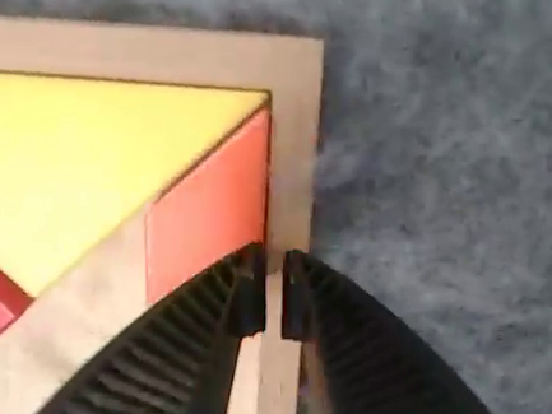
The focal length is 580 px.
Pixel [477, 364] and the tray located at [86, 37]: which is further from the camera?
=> Pixel [477, 364].
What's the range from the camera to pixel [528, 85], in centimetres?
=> 11.5 cm.
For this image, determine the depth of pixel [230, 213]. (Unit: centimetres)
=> 12.5 cm.
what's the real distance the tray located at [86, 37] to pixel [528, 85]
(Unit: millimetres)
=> 88 mm.
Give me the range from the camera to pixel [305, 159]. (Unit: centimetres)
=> 11.7 cm.
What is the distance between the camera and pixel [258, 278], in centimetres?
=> 11.2 cm.
